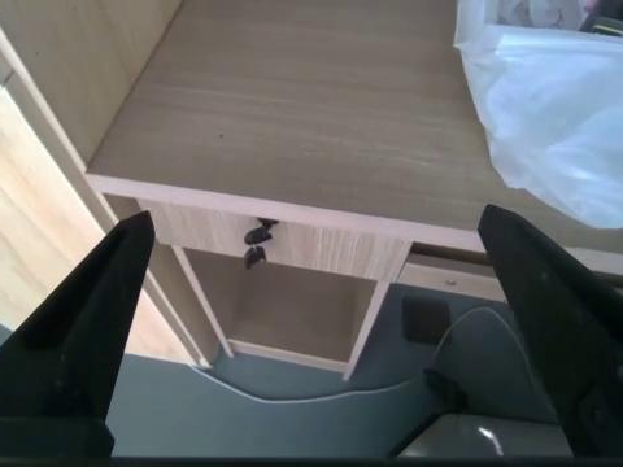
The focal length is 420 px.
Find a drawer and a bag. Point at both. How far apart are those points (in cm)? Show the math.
Drawer: pixel (322, 248), depth ≈ 43.4 cm
Bag: pixel (582, 95), depth ≈ 29.3 cm
Difference across the image ≈ 20.0 cm
Depth difference = 43.4 - 29.3 = 14.1 cm
Total distance = √(difference across the image² + depth difference²) = √(20.0² + 14.1²) = 24.5 cm
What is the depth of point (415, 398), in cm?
89.4
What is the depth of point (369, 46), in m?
0.47
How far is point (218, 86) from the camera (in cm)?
43.8
